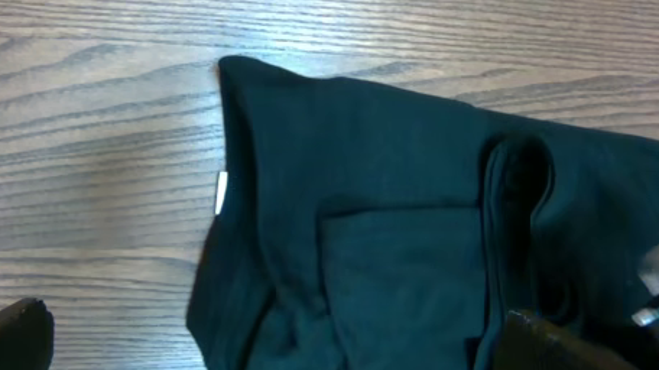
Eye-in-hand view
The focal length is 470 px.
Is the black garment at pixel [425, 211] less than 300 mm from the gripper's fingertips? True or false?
True

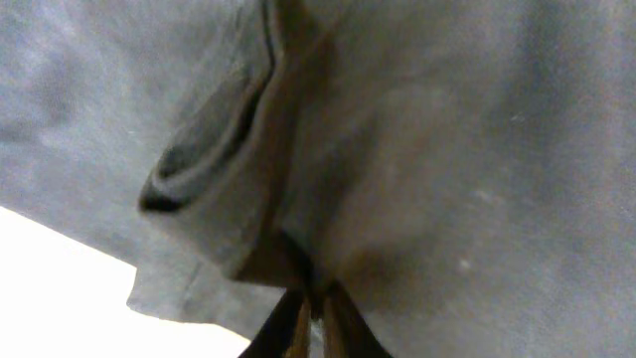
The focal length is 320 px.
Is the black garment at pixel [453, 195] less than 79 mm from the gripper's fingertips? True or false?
True

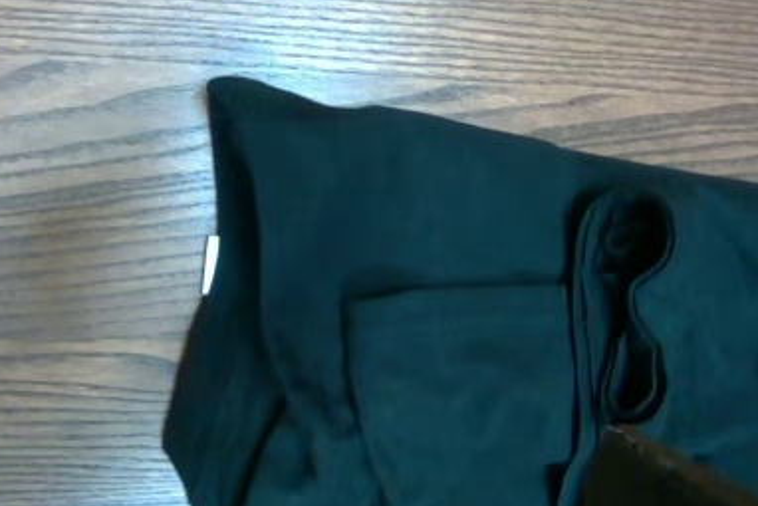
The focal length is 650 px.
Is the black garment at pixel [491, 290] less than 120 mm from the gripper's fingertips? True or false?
False

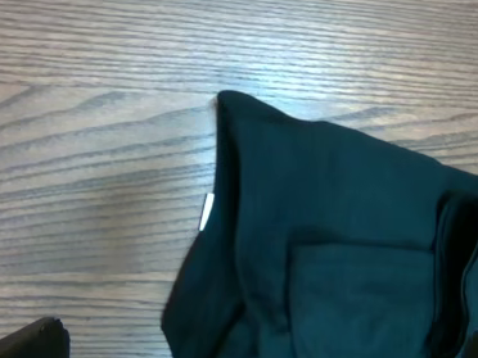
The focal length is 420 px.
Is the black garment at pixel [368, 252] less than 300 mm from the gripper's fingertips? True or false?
True

